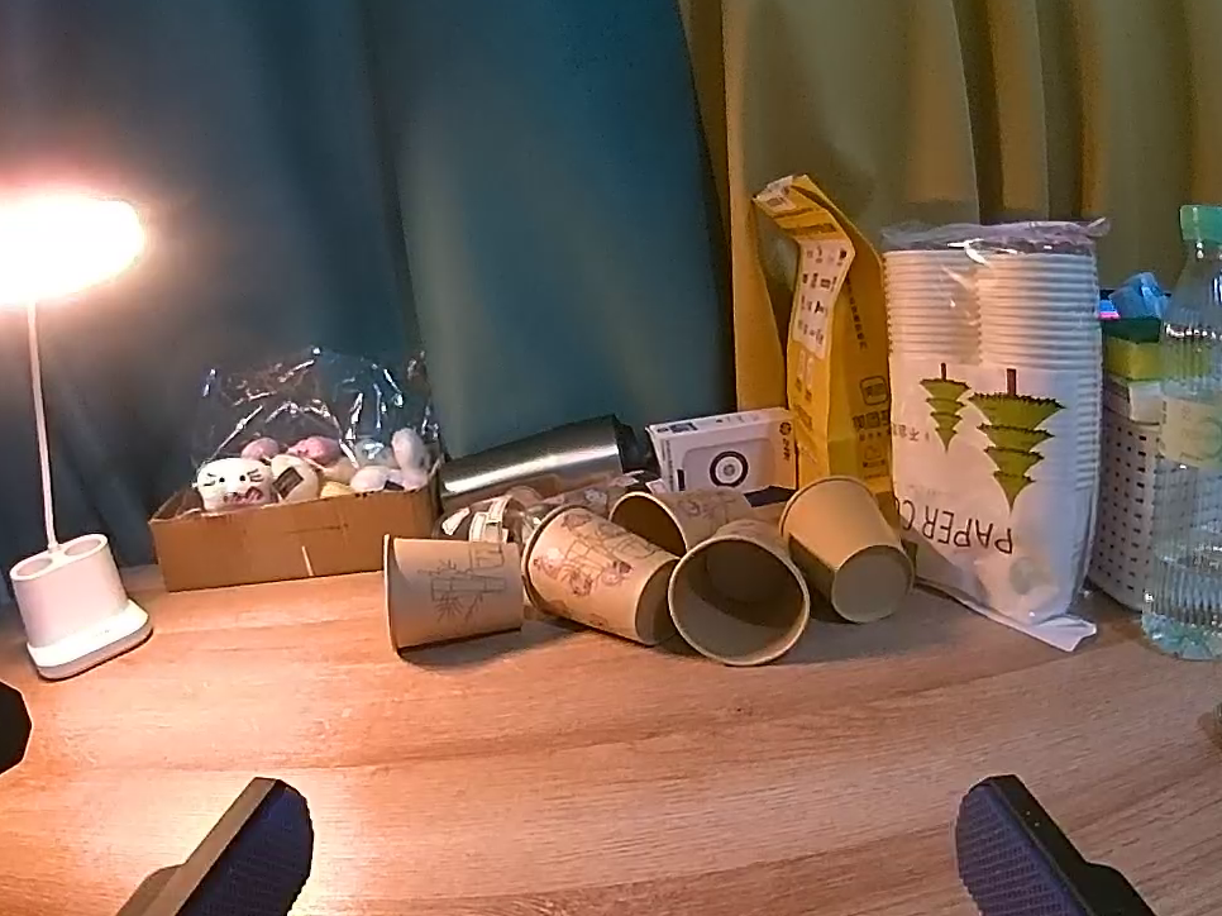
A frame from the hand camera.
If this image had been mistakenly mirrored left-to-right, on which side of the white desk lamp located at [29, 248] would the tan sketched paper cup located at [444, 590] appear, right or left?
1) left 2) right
1) left
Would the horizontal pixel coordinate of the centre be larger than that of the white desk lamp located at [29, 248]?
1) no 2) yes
2) yes
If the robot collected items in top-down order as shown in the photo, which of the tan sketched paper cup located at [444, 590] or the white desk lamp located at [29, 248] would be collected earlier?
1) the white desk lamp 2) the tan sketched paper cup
1) the white desk lamp
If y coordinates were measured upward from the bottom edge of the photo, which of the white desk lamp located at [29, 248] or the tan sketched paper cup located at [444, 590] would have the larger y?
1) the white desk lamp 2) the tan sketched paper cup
1) the white desk lamp
